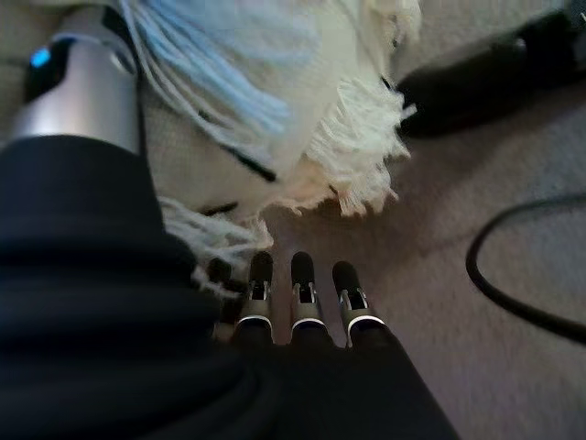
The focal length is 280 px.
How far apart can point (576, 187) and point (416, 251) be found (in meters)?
0.143

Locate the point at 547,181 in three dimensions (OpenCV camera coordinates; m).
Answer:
(0.251, -0.020, 0.270)

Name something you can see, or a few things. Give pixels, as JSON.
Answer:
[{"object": "cushion", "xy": [274, 91]}]

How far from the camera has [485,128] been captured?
0.936 feet

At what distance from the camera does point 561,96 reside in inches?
10.40

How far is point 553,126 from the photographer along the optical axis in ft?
0.879

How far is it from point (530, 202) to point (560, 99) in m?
0.095

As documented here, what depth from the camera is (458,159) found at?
0.968ft

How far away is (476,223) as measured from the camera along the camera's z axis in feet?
0.949

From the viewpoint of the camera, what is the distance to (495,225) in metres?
0.284

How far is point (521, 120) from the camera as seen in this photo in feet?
0.905

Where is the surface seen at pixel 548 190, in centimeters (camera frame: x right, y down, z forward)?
(25.3, -1.2, 27.0)

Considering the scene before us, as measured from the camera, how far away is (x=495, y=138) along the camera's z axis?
0.283 meters
